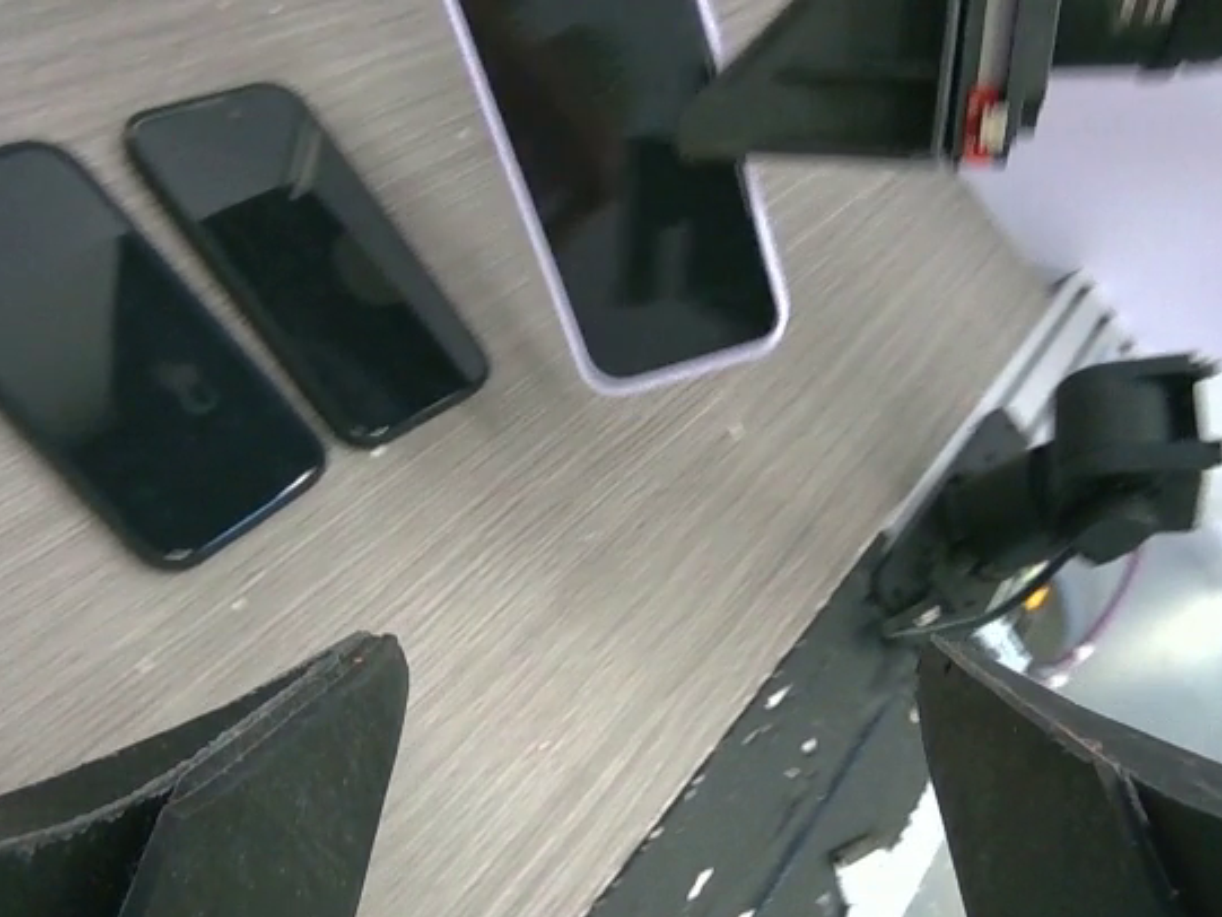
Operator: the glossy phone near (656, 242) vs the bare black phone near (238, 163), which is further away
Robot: The bare black phone.
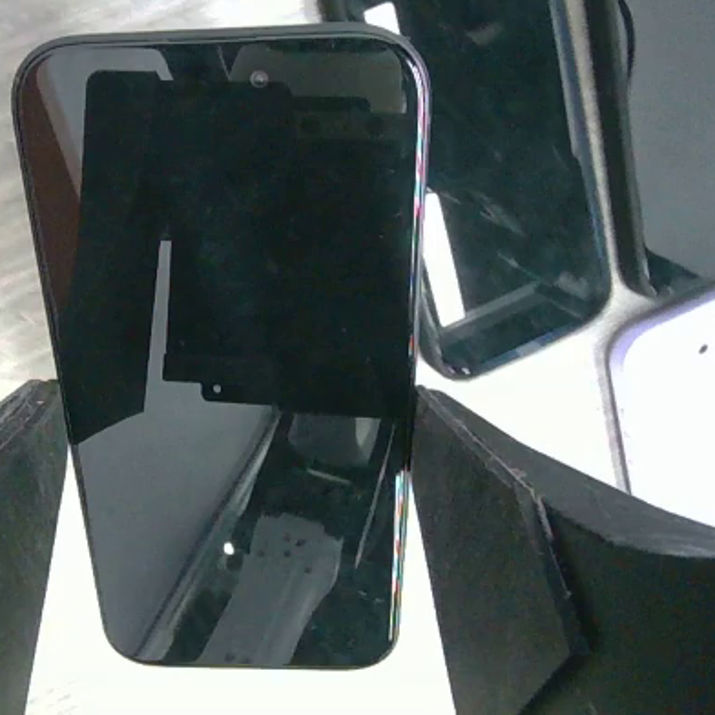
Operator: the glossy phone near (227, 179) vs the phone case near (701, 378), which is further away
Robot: The phone case.
